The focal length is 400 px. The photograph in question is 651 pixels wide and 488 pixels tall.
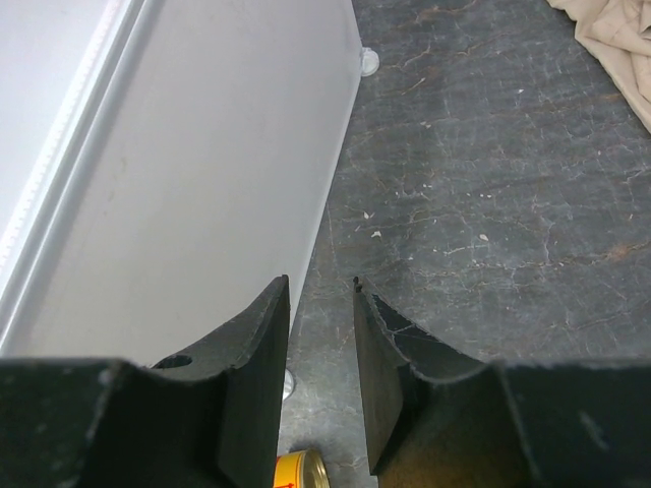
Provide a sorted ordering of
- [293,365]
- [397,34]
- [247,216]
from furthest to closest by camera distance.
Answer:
[397,34] → [293,365] → [247,216]

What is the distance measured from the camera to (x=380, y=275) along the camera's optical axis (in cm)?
42.8

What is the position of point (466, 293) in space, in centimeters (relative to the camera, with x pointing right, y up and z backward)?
(14.2, -4.9, -40.0)

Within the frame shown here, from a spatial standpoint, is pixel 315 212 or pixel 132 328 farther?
pixel 315 212

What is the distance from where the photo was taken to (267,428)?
0.087 metres

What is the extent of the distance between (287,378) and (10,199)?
0.312 metres

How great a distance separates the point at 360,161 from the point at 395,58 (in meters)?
0.146

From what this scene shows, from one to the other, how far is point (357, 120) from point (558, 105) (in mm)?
222

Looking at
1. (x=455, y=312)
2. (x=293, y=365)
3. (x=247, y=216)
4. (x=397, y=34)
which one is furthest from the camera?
(x=397, y=34)

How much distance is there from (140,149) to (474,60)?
1.381 ft

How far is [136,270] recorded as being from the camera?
20.3cm

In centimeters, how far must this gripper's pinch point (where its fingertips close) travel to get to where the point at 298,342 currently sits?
29.7

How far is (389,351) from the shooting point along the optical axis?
8.2cm

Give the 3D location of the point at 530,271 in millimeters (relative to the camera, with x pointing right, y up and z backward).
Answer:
(202, -26, -389)

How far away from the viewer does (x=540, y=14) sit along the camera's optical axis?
1.513 ft

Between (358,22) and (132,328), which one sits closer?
(132,328)

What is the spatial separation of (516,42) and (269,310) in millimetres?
496

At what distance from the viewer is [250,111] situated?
278 mm

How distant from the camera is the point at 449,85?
1.533ft

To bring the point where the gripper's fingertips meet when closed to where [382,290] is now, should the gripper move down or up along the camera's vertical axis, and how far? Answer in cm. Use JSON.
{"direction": "down", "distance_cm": 3.1}

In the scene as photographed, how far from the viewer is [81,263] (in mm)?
172

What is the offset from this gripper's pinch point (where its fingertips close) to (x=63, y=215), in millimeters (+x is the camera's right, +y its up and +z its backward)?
(-105, 29, -11)

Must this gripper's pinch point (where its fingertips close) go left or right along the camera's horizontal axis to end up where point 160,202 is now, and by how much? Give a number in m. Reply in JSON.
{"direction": "left", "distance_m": 0.086}

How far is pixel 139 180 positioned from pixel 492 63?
0.431 meters

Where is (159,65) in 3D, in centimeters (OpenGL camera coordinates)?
(-8.1, 8.8, -19.2)

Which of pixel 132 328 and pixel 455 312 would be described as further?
pixel 455 312

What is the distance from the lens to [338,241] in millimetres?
451
